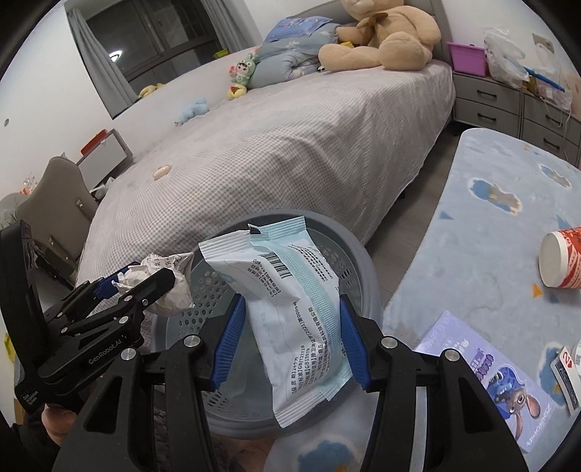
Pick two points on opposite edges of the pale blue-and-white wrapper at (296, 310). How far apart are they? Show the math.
True size ~ 5.0 cm
Edge pixels: (252, 330), (338, 292)
Size in pixels = sqrt((338 - 252)**2 + (330 - 292)**2) = 94 px
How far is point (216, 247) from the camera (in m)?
0.116
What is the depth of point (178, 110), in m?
1.321
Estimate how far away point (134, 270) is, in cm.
16.1
